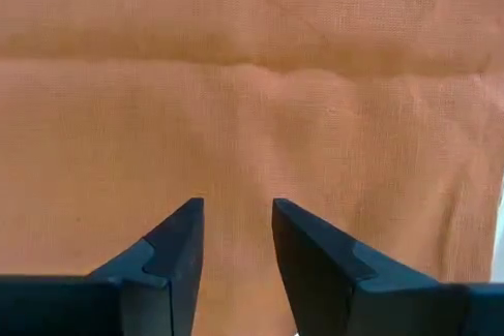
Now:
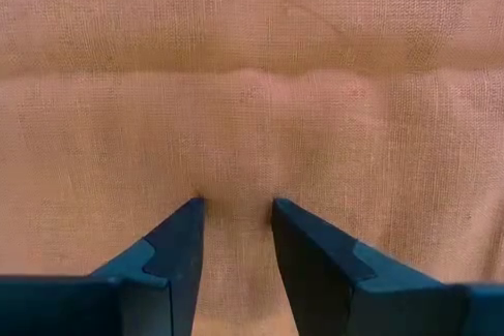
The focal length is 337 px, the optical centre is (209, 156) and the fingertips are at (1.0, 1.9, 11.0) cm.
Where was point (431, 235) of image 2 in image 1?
[393, 213]
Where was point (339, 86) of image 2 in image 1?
[323, 83]
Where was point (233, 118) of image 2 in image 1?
[234, 105]
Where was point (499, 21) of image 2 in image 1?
[451, 37]
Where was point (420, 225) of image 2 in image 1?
[385, 205]
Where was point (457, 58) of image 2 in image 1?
[417, 65]
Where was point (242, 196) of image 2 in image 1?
[239, 175]
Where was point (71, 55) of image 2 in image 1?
[102, 42]
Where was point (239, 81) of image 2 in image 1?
[241, 73]
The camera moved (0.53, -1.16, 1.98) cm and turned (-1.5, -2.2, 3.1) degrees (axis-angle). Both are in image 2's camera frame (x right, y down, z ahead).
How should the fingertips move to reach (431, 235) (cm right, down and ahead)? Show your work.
In image 1: (393, 213)
Lens distortion: small
Corrected for the turn = (393, 213) rotated by (1.5, 2.2, -3.1) degrees = (412, 195)
Shift in y = 195 − 235 = -40 px
Pixels from centre = 195 − 156 = 39 px
Depth = (focal length × move down − pixels from centre × move ahead) / shift = (337 × (-1.16) − 39 × 1.98) / (-40) = (-390.92 − 77.22) / (-40) = -468.14 / (-40) = 11.7 cm
Right of the camera = (x − centre x) × depth / focal length = (431 − 209) × 11.7 / 337 = 7.7 cm
Down from the camera = (y − centre y) × depth / focal length = (235 − 156) × 11.7 / 337 = 2.7 cm
Offset = (right, down, depth) − fingertips = (7.7, 2.7, 11.7) − (1.0, 1.9, 11.0) = (6.7, 0.8, 0.7) cm
Between the fingers? no
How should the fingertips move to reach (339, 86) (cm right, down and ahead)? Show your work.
In image 1: (323, 83)
Lens distortion: small
Corrected for the turn = (323, 83) rotated by (1.5, 2.2, -3.1) degrees = (334, 66)
Shift in y = 66 − 86 = -20 px
Pixels from centre = 66 − 156 = -90 px
Depth = (focal length × move down − pixels from centre × move ahead) / shift = (337 × (-1.16) − (-90) × 1.98) / (-20) = (-390.92 − (-178.2)) / (-20) = -212.72 / (-20) = 10.6 cm
Right of the camera = (x − centre x) × depth / focal length = (339 − 209) × 10.6 / 337 = 4.1 cm
Down from the camera = (y − centre y) × depth / focal length = (86 − 156) × 10.6 / 337 = -2.2 cm
Offset = (right, down, depth) − fingertips = (4.1, -2.2, 10.6) − (1.0, 1.9, 11.0) = (3.1, -4.1, -0.4) cm
Between the fingers? no
